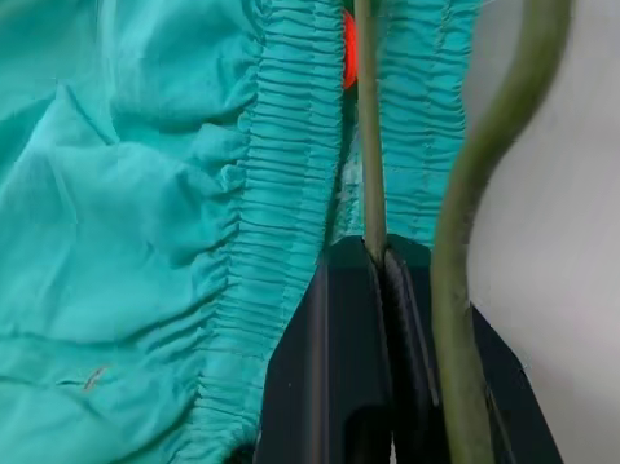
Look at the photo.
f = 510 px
sensor-to-spot at pixel column 201, row 200 distance: 11 cm.
the spot at pixel column 341, row 133 observed depth: 11 cm.
camera range to the spot at pixel column 189, row 403: 10 cm.
distance from camera to the spot at pixel column 431, row 181: 10 cm.
range to the spot at pixel column 176, row 169: 11 cm.
